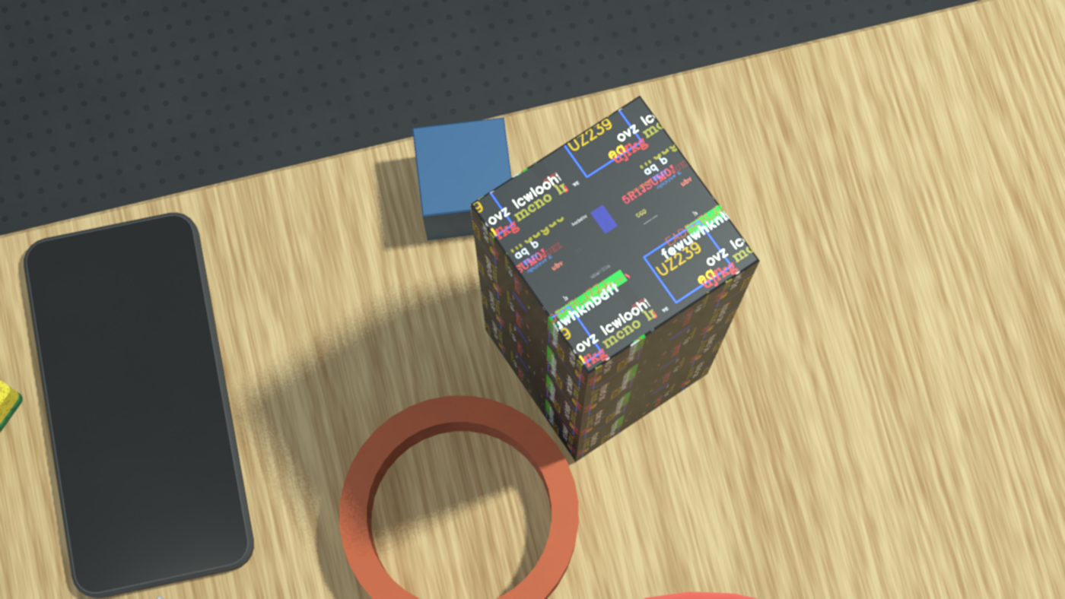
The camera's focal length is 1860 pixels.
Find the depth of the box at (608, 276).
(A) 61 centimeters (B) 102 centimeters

A

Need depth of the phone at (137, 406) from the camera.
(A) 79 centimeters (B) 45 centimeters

A

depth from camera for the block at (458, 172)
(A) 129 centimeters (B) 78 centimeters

B

